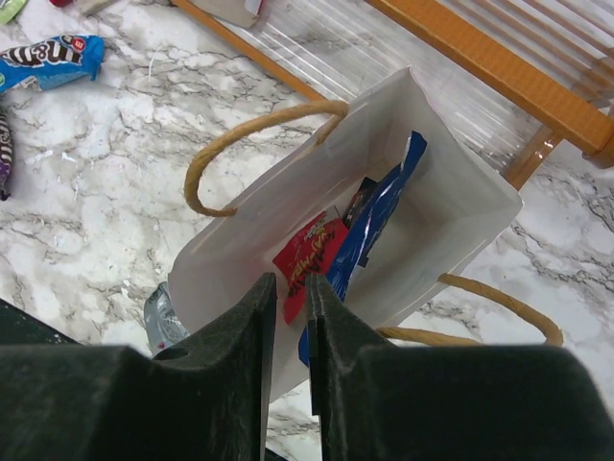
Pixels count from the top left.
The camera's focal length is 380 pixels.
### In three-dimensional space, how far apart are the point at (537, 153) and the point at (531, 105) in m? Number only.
0.125

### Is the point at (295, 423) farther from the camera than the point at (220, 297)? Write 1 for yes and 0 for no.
1

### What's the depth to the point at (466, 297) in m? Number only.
0.361

